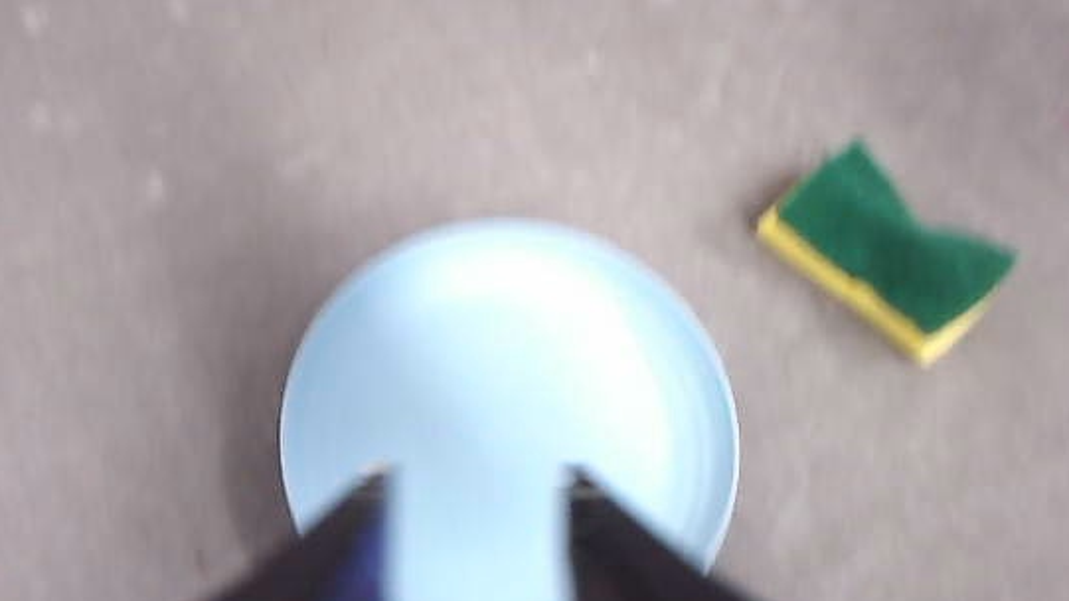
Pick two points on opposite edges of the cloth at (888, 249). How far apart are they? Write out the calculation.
Real size: about 10.6 cm
Edge pixels: (798, 178), (977, 319)
Size in the image = sqrt((977 - 798)^2 + (319 - 178)^2) = 228 px
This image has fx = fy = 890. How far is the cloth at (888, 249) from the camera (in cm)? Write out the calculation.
Depth = focal length * real size / size in the image = 890 * 10.6 / 228 = 41.4 cm
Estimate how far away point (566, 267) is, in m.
0.442
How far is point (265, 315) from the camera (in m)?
0.444
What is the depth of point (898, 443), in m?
0.422
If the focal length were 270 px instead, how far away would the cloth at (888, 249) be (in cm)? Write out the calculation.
Depth = focal length * real size / size in the image = 270 * 10.6 / 228 = 12.6 cm
